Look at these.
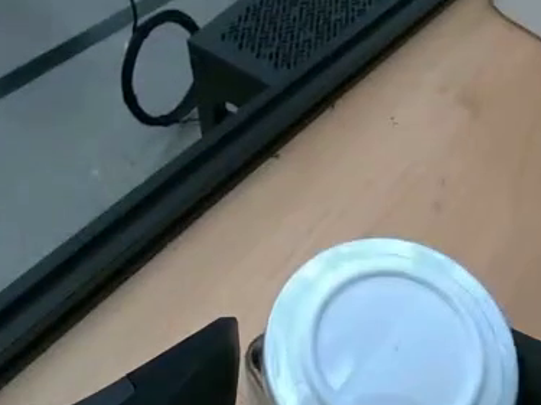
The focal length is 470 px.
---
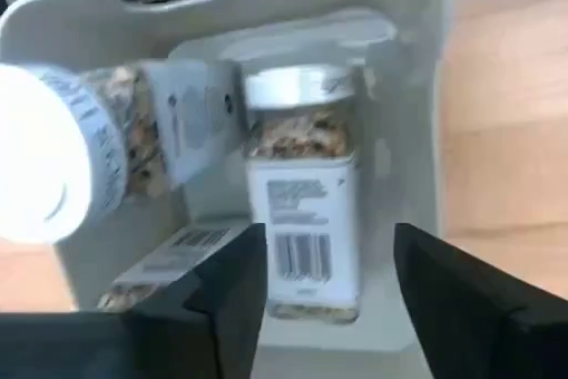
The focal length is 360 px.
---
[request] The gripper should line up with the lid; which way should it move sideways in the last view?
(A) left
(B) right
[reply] (A)
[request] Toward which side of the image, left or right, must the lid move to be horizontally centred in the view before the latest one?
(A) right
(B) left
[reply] (B)
